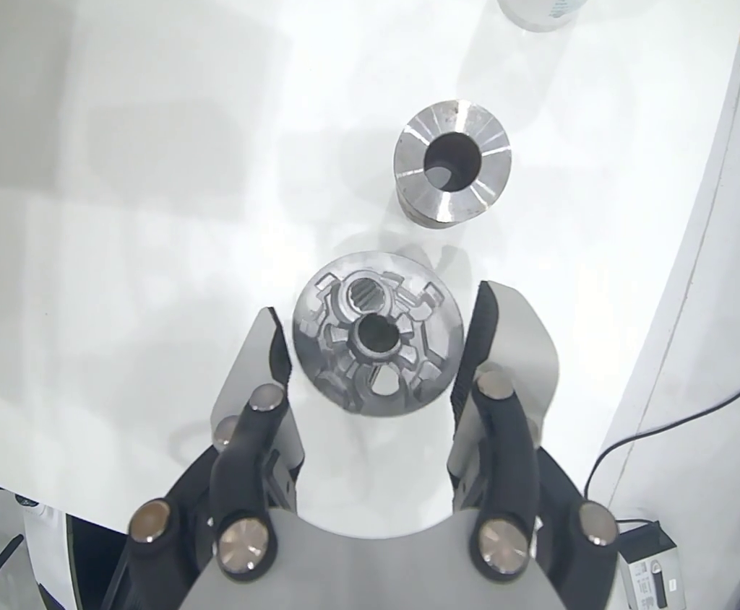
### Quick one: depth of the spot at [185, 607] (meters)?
Around 0.053 meters.

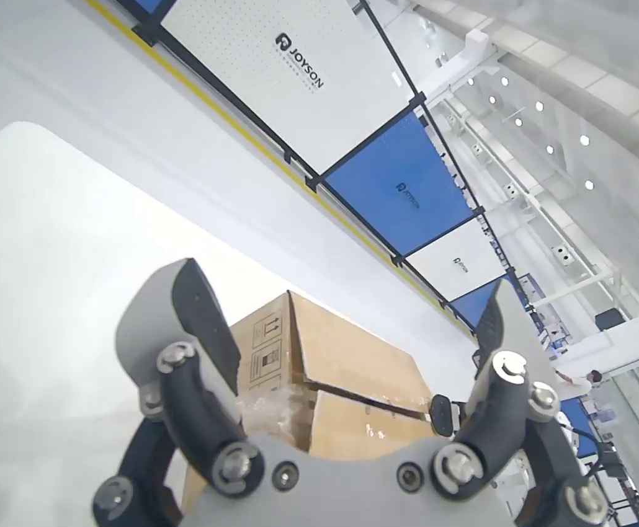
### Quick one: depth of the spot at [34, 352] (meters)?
Around 0.286 meters.

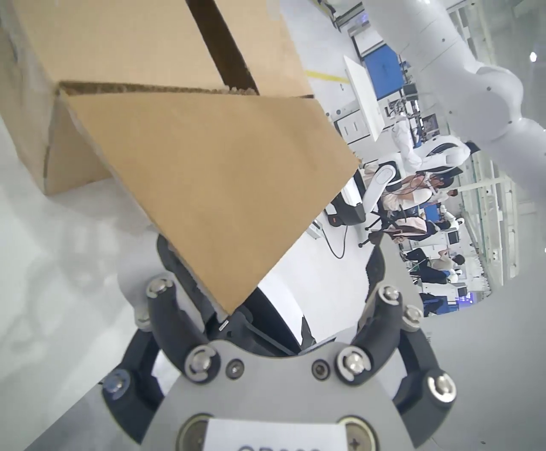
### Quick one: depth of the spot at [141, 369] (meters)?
Around 0.070 meters.

